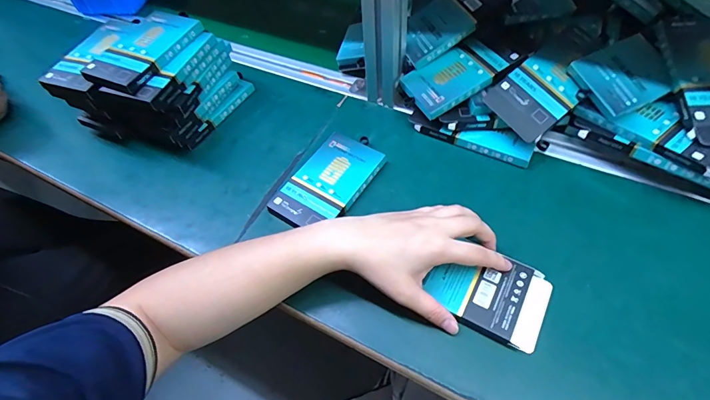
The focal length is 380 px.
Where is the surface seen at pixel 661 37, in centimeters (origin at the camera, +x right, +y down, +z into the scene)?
(33.6, -17.9, 41.5)

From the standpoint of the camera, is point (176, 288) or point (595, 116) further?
point (595, 116)

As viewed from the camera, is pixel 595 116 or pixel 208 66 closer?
pixel 595 116

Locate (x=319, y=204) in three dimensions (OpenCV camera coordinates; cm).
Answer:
(-4.0, 0.5, 42.5)

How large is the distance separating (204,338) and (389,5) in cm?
39.5

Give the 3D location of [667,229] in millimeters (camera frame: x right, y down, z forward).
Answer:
(327, 31, 396)

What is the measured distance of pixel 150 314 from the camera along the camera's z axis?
342mm

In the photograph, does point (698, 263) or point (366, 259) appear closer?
point (366, 259)

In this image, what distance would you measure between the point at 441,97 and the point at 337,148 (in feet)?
0.459

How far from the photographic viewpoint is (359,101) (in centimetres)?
53.4

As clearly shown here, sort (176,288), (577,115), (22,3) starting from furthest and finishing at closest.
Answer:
1. (22,3)
2. (577,115)
3. (176,288)

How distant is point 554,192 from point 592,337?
0.158m

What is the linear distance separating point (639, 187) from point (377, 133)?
0.305m

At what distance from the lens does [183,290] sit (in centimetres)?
34.8

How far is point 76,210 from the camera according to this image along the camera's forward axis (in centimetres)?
78.6

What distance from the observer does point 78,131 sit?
546 millimetres

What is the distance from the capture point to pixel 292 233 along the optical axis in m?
0.357

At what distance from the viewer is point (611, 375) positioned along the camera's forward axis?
324 millimetres

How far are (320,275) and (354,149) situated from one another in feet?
0.594

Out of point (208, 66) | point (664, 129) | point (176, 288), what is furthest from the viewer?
point (208, 66)

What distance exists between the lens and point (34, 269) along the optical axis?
691 millimetres

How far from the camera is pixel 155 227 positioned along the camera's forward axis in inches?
17.49

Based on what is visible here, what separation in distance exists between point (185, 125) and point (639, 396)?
548 millimetres
